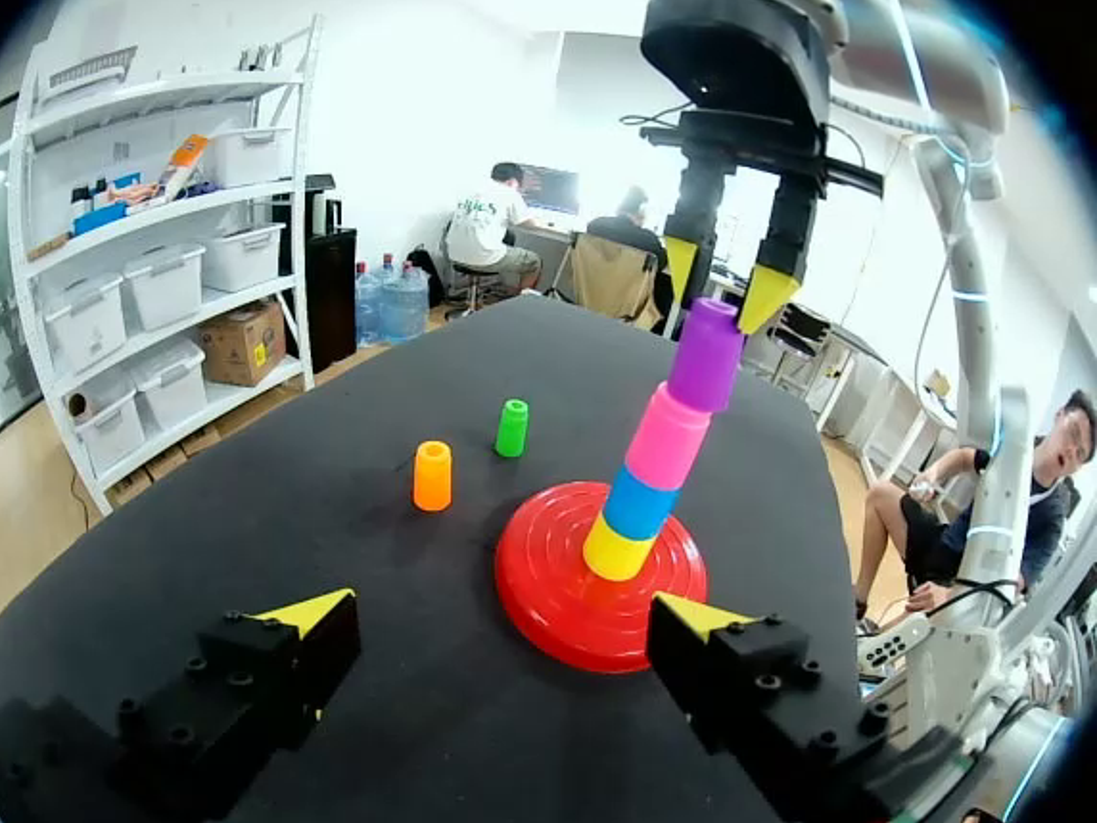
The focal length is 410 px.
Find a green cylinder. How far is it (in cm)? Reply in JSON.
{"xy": [514, 413], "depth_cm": 38.4}
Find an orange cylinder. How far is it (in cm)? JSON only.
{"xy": [434, 459], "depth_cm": 31.1}
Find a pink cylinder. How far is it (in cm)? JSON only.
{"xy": [672, 430], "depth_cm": 20.6}
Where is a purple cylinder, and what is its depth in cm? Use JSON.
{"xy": [710, 344], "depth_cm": 17.4}
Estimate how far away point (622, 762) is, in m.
0.18
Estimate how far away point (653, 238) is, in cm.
181.4
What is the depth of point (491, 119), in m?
2.32
